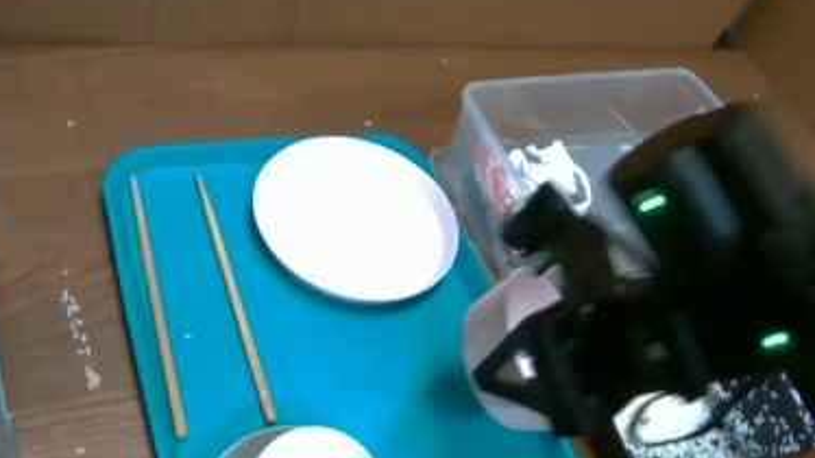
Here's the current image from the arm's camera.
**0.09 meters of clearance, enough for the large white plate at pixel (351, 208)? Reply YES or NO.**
NO

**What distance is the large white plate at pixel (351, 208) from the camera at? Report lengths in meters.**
Roughly 0.646 meters.

